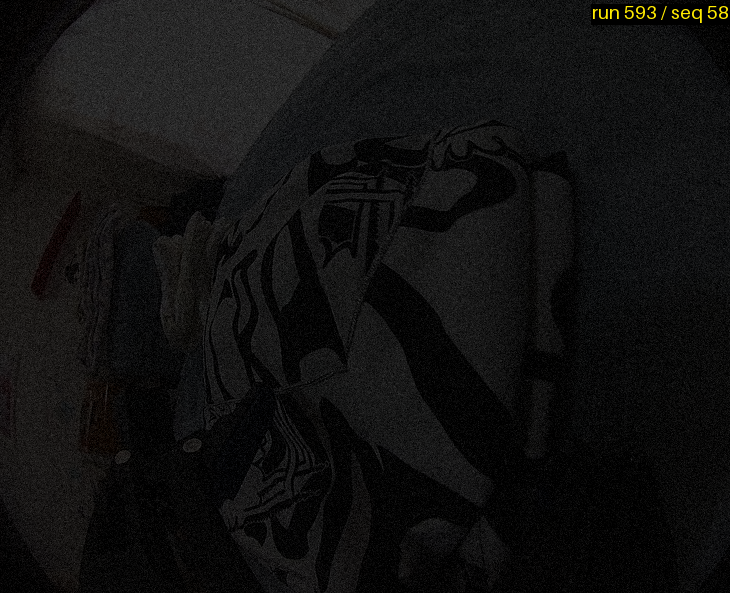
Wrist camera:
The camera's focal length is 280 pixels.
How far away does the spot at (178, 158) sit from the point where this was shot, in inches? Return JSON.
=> {"answer_in": 49.4}
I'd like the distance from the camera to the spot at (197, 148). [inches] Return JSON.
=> {"answer_in": 48.8}
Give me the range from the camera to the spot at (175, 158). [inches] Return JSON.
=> {"answer_in": 49.0}
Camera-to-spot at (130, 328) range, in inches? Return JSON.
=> {"answer_in": 32.9}
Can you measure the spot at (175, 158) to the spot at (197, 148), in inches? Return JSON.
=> {"answer_in": 6.9}
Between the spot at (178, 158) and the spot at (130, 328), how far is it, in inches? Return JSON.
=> {"answer_in": 43.6}
